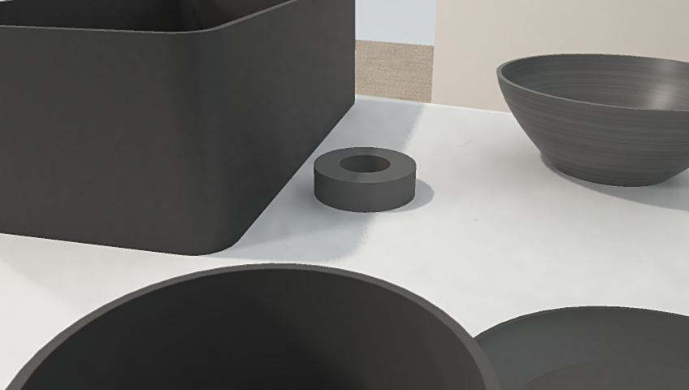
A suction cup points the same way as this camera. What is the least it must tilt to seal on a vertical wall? about 23°
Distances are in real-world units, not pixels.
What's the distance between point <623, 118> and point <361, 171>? about 15.9cm
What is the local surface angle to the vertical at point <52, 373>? about 1°
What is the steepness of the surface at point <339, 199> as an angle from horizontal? about 90°
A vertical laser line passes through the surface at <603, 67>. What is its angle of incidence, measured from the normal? about 68°
